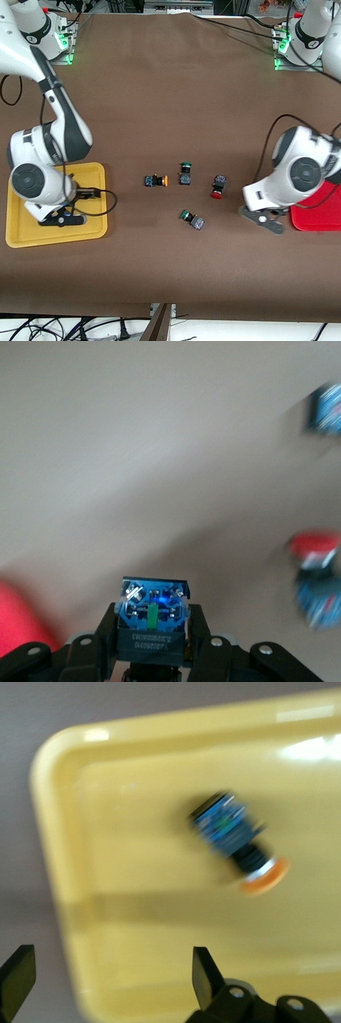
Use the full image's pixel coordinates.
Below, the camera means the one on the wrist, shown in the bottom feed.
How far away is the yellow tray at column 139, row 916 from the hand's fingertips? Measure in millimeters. ~93 mm
